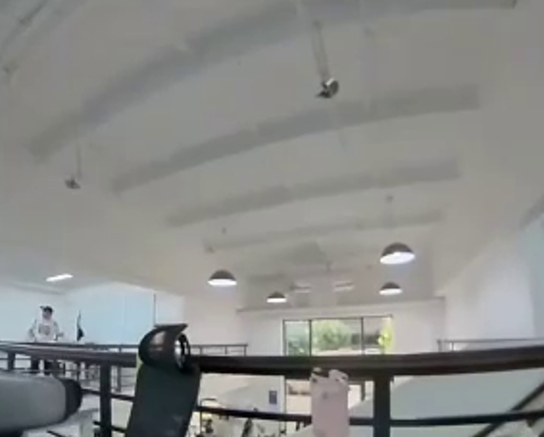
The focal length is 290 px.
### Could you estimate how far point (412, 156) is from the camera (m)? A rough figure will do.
About 4.3 metres.

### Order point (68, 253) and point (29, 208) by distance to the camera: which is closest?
Point (29, 208).

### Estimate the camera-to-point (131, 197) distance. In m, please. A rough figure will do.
About 5.1 metres.

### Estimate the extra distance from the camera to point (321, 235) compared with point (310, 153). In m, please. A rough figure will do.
About 2.0 metres.

